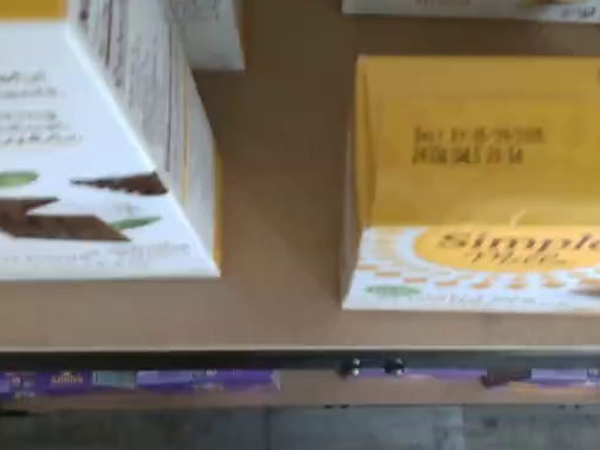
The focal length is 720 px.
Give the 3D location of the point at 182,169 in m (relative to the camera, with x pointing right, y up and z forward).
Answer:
(-0.034, 0.016, 0.212)

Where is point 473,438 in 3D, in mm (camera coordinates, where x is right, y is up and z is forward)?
(234, -288, 972)

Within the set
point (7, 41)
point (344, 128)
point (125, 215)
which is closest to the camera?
point (7, 41)

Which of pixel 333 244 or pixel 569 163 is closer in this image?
pixel 569 163

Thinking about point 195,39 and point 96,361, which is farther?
point 96,361

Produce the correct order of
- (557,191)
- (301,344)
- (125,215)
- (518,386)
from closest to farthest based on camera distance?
(557,191), (125,215), (301,344), (518,386)

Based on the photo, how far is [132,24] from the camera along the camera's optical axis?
15.6 cm

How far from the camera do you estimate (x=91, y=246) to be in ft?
0.791

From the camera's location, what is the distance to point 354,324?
0.296 metres

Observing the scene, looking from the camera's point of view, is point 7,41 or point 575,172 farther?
point 575,172

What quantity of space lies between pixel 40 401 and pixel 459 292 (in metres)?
0.818

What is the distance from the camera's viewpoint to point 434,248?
0.191 metres

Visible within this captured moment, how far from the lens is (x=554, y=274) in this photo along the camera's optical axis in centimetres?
22.4

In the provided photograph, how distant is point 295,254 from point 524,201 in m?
0.145

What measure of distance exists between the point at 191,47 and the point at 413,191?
168mm

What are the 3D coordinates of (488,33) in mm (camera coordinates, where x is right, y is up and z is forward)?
(86, 87, 331)

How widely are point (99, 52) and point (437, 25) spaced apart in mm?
232

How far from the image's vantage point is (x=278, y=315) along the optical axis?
11.72 inches

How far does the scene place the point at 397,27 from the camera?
1.090 ft

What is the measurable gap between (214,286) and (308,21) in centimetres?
12.9

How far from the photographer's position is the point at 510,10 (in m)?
0.326

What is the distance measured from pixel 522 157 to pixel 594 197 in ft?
0.065

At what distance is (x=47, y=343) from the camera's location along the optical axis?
0.972ft
